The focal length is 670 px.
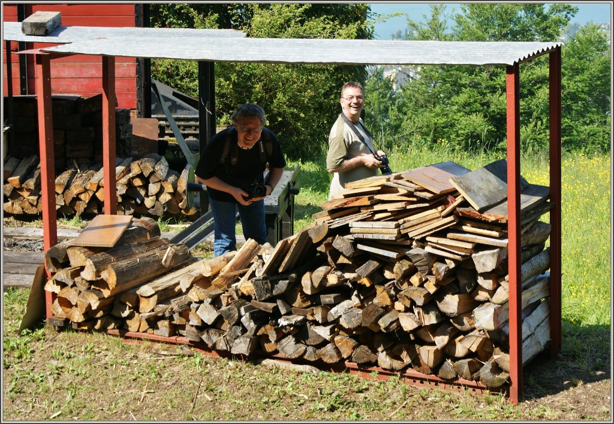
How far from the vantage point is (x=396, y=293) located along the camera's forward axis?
485 centimetres

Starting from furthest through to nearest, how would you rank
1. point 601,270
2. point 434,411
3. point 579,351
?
point 601,270 > point 579,351 > point 434,411

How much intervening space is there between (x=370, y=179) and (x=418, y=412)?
5.52ft

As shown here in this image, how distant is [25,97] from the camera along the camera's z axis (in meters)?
10.9

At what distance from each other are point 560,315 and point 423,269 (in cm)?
152

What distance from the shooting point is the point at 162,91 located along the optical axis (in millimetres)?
14820

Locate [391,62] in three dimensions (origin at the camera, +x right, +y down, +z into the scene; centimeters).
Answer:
(57, -100, 449)

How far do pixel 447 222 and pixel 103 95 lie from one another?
3486 mm

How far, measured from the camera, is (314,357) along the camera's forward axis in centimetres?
514

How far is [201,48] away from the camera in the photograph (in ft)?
17.0

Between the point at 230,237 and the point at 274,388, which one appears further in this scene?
the point at 230,237

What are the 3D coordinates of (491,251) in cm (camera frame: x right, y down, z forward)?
(123, 26, 448)

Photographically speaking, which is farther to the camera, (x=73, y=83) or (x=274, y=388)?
(x=73, y=83)

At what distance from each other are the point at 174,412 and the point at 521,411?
2368 mm

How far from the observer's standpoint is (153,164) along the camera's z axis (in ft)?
34.3

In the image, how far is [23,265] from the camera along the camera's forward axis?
721cm

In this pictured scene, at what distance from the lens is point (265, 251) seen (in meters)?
5.45

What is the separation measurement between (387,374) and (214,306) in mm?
1459

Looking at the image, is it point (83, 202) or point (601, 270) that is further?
point (83, 202)

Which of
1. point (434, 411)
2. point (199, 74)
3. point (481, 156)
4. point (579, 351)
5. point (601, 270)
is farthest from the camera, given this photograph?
point (481, 156)

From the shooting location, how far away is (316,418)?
15.0 ft

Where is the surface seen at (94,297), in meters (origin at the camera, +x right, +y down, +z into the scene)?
(-1.77, 0.72, 5.59)

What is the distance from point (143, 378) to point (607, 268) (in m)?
5.12
